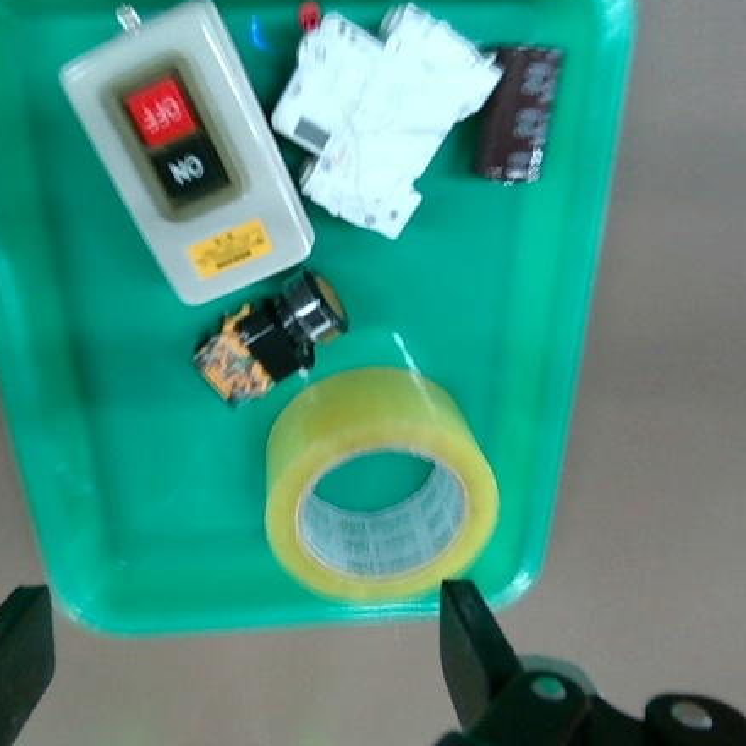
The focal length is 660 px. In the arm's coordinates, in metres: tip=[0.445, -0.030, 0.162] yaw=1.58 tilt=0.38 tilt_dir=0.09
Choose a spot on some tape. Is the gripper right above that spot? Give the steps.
Tape: pixel (393, 552)
Going straight down, the gripper lands at: (256, 343)
Offset right in the picture: about 0.066 m
Offset up in the picture: about -0.121 m
Picture right, in the arm's axes = (cos(yaw), sin(yaw)) = (cos(1.58), sin(1.58)) = (-0.009, 1.000)
Picture up, in the arm's axes = (-sin(yaw), cos(yaw)) = (-1.000, -0.009)
Move = offset right * picture right + offset up * picture up = 0.066 * (-0.009, 1.000) + (-0.121) * (-1.000, -0.009) = (0.120, 0.067) m
Target = tip + move = (0.445, -0.030) + (0.120, 0.067) = (0.565, 0.037) m
Distance to move = sqrt(0.120^2 + 0.067^2) = 0.137 m
Lined up (within 0.02 m)? 0.137 >= 0.02, so no
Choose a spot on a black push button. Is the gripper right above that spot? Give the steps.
Black push button: pixel (190, 170)
Going straight down, the gripper lands at: (256, 343)
Offset right in the picture: about -0.020 m
Offset up in the picture: about 0.081 m
Picture right, in the arm's axes = (cos(yaw), sin(yaw)) = (cos(1.58), sin(1.58)) = (-0.009, 1.000)
Picture up, in the arm's axes = (-sin(yaw), cos(yaw)) = (-1.000, -0.009)
Move = offset right * picture right + offset up * picture up = -0.020 * (-0.009, 1.000) + 0.081 * (-1.000, -0.009) = (-0.081, -0.021) m
Target = tip + move = (0.445, -0.030) + (-0.081, -0.021) = (0.364, -0.051) m
Distance to move = sqrt((-0.081)^2 + (-0.021)^2) = 0.084 m
Lined up (within 0.02 m)? 0.084 >= 0.02, so no
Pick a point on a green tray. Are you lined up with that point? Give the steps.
Green tray: pixel (141, 467)
Going straight down, the gripper lands at: (256, 343)
Offset right in the picture: about -0.065 m
Offset up in the picture: about -0.084 m
Picture right, in the arm's axes = (cos(yaw), sin(yaw)) = (cos(1.58), sin(1.58)) = (-0.009, 1.000)
Picture up, in the arm's axes = (-sin(yaw), cos(yaw)) = (-1.000, -0.009)
Move = offset right * picture right + offset up * picture up = -0.065 * (-0.009, 1.000) + (-0.084) * (-1.000, -0.009) = (0.085, -0.064) m
Target = tip + move = (0.445, -0.030) + (0.085, -0.064) = (0.530, -0.094) m
Distance to move = sqrt(0.085^2 + (-0.064)^2) = 0.106 m
Lined up (within 0.02 m)? 0.106 >= 0.02, so no
